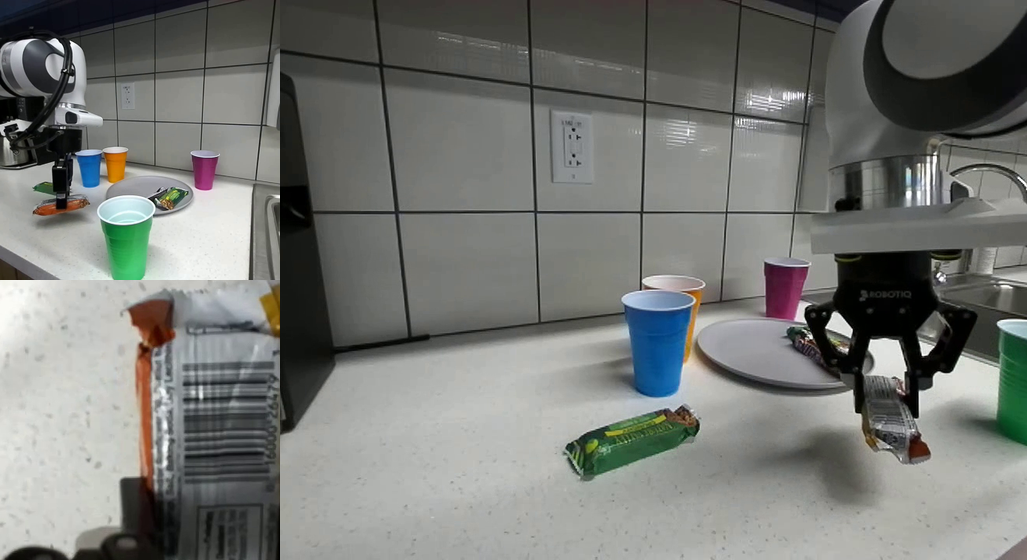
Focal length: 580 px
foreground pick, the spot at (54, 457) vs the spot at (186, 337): spot at (186, 337)
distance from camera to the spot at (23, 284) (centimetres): 22
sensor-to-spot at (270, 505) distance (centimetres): 16
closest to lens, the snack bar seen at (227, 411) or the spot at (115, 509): snack bar seen at (227, 411)
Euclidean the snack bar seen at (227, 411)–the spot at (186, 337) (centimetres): 2
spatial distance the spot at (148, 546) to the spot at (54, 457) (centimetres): 11
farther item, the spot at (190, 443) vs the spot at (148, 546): spot at (190, 443)
